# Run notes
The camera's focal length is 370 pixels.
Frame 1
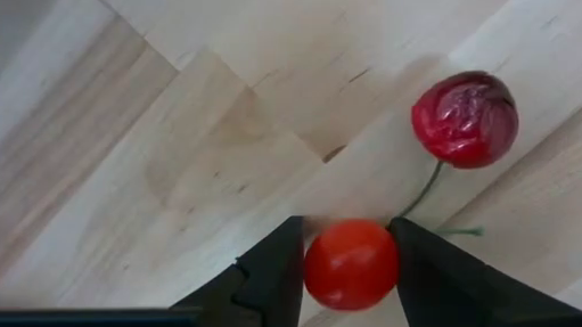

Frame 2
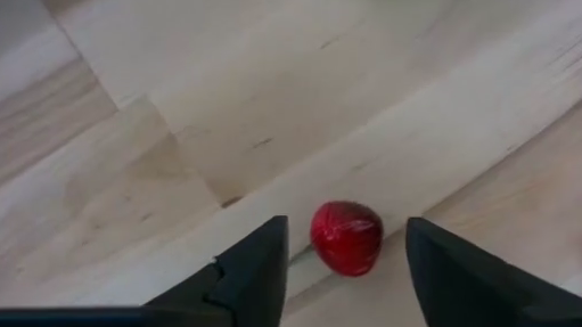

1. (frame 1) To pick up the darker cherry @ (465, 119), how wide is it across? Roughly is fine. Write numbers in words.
Two centimetres.
